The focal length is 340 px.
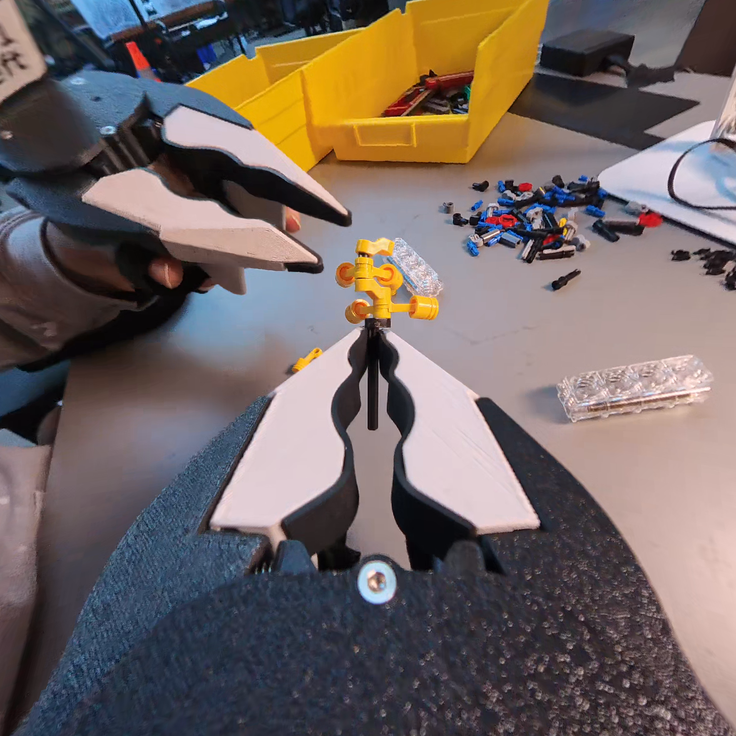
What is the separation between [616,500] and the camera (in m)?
0.156

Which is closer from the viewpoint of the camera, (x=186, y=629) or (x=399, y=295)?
(x=186, y=629)

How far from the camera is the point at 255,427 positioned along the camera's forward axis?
8.7 cm

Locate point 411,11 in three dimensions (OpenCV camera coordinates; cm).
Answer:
(6.7, -54.5, 50.9)

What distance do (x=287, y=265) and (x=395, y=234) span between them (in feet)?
0.704

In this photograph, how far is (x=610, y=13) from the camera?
2743 millimetres

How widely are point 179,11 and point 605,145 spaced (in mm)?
2743

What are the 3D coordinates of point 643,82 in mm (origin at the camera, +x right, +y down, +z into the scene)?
(341, -353, 404)

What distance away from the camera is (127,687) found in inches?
1.68

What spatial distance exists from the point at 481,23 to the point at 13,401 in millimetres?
766

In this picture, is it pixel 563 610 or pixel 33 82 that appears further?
pixel 33 82

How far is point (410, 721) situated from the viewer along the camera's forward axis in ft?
0.129

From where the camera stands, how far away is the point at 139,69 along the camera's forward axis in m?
1.959

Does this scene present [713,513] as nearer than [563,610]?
No

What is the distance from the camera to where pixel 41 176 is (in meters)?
0.146

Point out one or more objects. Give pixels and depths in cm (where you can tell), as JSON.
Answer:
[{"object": "black axle", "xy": [372, 383], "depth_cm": 14.5}, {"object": "small yellow piston assembly", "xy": [377, 284]}]

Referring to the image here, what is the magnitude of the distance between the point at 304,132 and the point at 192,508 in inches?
19.47

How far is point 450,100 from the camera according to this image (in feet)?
1.554
